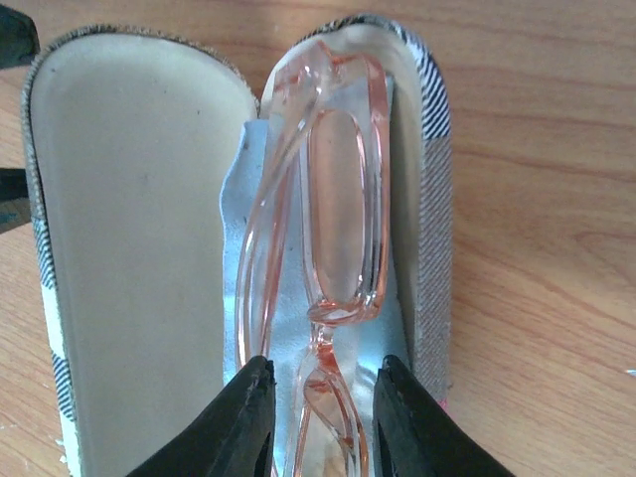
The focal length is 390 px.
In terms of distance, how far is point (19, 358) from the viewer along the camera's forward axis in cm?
18.0

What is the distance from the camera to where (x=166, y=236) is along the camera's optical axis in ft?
0.358

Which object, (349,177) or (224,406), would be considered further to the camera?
(349,177)

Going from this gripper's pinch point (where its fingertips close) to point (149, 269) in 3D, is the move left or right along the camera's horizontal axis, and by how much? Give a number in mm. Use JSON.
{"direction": "left", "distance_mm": 48}

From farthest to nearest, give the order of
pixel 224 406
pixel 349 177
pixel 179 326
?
pixel 179 326, pixel 349 177, pixel 224 406

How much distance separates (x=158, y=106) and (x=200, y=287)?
2.07 inches

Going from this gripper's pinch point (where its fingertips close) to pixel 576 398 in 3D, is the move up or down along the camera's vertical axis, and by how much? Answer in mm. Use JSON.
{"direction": "down", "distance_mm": 18}

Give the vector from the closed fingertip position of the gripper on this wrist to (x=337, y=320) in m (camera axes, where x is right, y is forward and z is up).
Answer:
(0.004, 0.004, 0.011)

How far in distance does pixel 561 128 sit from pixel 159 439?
14.4 cm

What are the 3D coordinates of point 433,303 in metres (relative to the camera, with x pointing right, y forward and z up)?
(0.026, 0.088, -0.015)

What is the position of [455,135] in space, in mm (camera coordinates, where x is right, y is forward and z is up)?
(40, 113, 30)

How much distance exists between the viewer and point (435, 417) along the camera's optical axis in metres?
0.063

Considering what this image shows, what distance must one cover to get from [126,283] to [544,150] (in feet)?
0.392

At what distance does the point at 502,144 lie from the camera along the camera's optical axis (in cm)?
11.1

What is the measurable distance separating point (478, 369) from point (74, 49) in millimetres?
142

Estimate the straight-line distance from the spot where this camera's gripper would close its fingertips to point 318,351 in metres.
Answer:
0.009

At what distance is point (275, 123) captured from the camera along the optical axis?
0.334 ft

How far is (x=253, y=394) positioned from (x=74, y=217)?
5.9 centimetres

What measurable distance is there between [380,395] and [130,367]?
0.218 feet

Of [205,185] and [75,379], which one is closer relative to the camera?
[75,379]

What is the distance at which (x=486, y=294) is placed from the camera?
12.0cm

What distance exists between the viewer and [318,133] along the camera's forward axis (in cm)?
9.5

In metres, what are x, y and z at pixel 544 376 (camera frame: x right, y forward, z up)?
(0.071, 0.120, -0.043)

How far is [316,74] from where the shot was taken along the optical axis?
9.3cm

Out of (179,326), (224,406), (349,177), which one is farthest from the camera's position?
(179,326)

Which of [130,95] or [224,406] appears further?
[130,95]

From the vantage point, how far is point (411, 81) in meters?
0.077
